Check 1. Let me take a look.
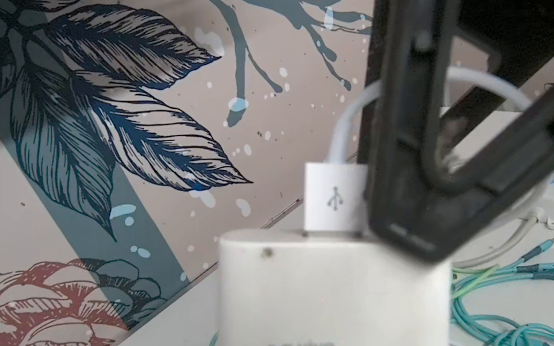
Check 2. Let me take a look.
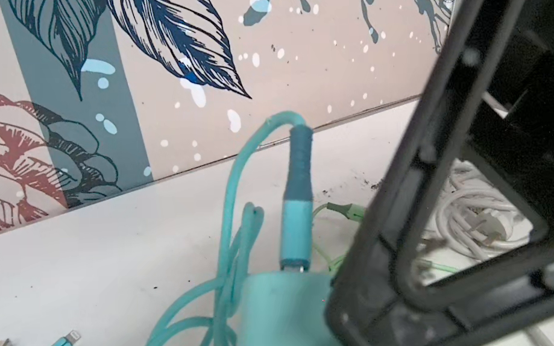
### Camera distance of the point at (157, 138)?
48.0 cm

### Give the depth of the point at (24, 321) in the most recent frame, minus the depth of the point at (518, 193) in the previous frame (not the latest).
22.9 cm

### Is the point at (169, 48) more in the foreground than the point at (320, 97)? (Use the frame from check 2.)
yes

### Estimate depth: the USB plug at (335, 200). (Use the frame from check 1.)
8.3 cm

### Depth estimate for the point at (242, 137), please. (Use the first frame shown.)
58.3 cm

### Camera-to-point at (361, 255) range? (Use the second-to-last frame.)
7.1 cm

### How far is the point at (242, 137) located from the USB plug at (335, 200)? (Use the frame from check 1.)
50.6 cm

